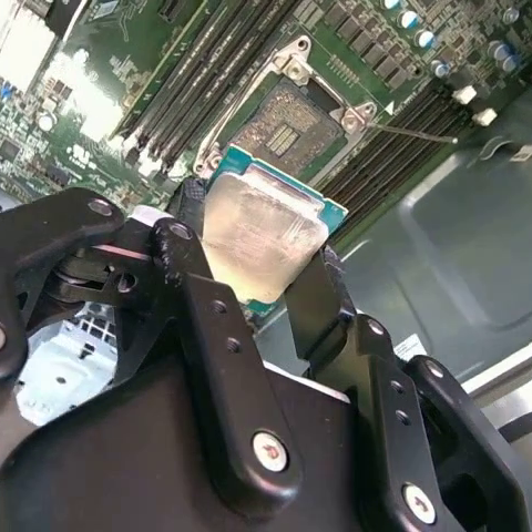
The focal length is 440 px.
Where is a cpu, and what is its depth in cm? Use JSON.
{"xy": [263, 233], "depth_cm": 14.3}
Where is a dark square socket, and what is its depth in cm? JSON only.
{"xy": [288, 124], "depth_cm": 26.3}
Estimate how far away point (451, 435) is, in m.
0.098
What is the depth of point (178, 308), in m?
0.087
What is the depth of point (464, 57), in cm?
24.7
